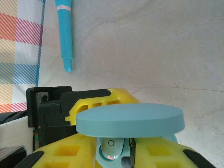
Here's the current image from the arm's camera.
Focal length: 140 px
Query: To center the gripper's aim on the small white plastic earbud at pixel (111, 149), which vertical direction in the camera picture?
Result: down
Query: left/right distance from the fingertips to the long teal-blue plastic cylinder at pixel (64, 31)
Give it in inches.
Result: 5.0 left
Query: Give the up/down error between the gripper's forward axis and the long teal-blue plastic cylinder at pixel (64, 31), measured in the wrist camera view. Give it in inches.
Result: 1.5 up
